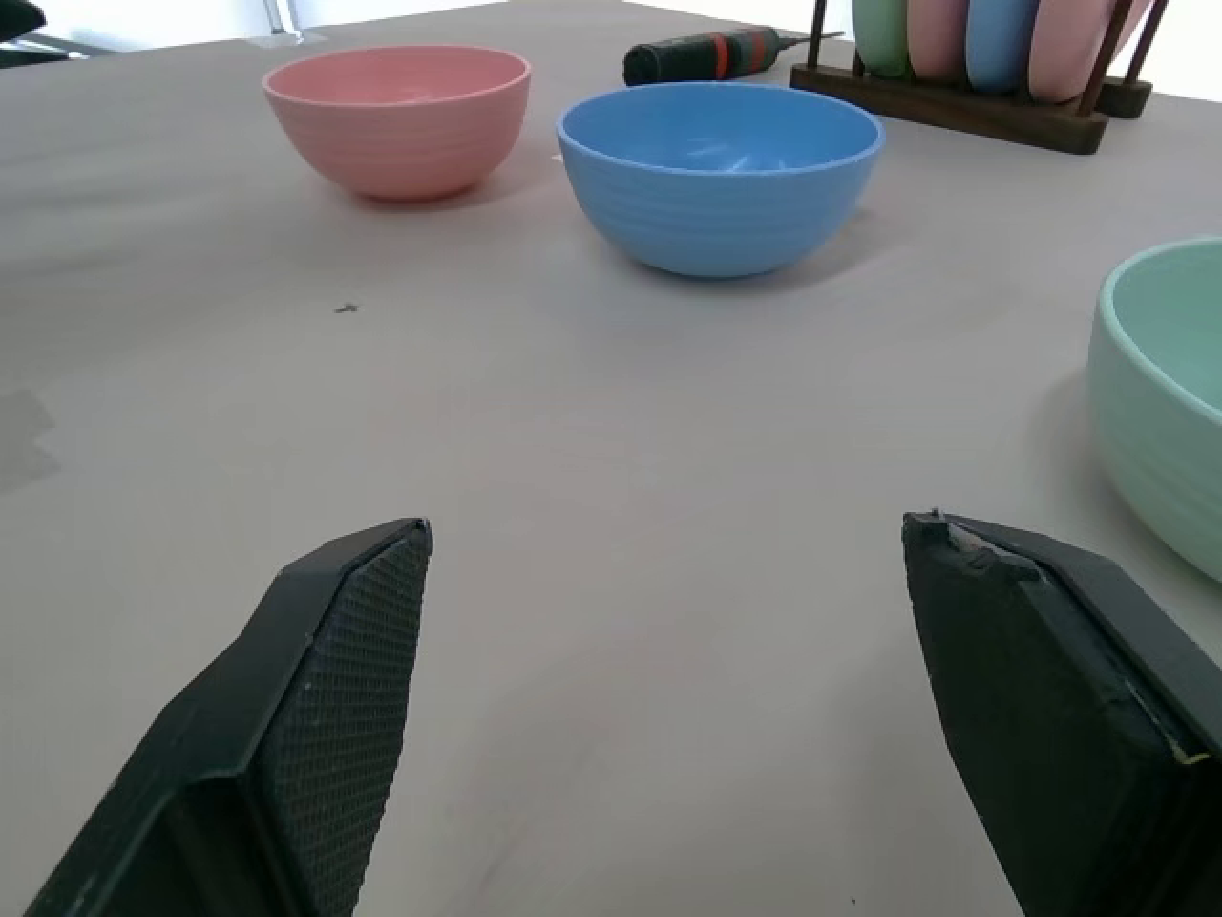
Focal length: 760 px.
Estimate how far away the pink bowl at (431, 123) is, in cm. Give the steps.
True size ≈ 10.7 cm
Edges: (281, 123), (520, 123)
Size in pixels = 520 − 281 = 239 px
Depth = focal length × true size ÷ size in pixels = 760 × 10.7 ÷ 239 = 34.0 cm
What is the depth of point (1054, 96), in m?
0.456
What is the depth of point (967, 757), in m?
0.082
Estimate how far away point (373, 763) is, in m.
0.078
